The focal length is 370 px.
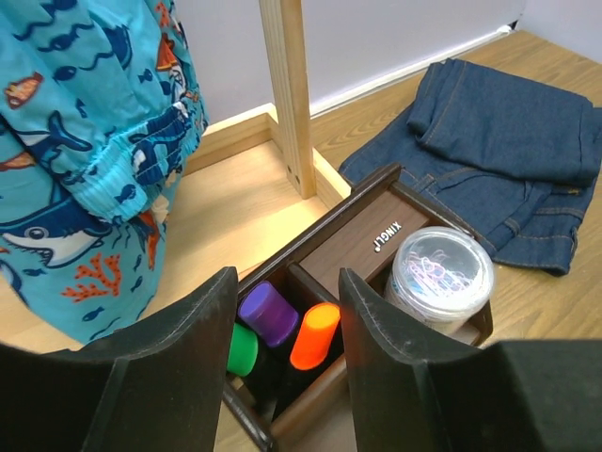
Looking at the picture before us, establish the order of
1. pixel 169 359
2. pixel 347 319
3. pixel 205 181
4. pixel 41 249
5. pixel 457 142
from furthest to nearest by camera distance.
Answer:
pixel 205 181
pixel 457 142
pixel 41 249
pixel 347 319
pixel 169 359

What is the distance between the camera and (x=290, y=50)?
0.979 ft

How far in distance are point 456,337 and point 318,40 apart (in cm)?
41.6

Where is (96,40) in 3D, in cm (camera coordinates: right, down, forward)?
(-11.5, -10.5, 20.2)

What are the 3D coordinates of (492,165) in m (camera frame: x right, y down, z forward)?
(0.221, -0.076, 0.429)

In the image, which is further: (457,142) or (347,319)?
(457,142)

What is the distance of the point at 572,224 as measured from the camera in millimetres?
380

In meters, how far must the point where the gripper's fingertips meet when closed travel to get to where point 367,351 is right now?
0.068

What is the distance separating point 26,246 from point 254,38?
0.358 metres

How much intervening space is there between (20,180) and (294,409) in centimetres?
18.9

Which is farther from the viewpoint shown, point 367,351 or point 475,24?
point 475,24

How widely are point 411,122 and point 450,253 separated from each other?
0.882 ft

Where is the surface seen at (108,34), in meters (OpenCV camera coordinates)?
(-0.112, -0.113, 0.209)

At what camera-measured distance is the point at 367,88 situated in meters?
0.585

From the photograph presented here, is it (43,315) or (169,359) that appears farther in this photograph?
(43,315)

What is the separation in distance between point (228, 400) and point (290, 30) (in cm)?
26.4

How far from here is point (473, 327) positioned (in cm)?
29.6

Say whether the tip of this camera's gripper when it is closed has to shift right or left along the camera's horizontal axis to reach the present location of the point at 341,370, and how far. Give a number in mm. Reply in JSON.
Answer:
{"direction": "right", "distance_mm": 28}

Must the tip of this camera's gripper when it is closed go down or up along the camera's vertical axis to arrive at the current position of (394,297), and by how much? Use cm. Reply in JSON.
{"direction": "down", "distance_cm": 2.4}

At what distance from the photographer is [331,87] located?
564 mm

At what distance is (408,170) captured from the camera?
0.422 meters

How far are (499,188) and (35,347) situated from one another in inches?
20.31

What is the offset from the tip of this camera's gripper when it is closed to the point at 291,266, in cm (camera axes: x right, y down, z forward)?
(-0.2, 0.4, 8.7)

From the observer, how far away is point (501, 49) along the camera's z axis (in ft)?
2.064

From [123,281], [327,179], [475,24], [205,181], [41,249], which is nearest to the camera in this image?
[41,249]

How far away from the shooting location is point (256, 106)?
0.520 meters

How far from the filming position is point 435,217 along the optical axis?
0.256 meters
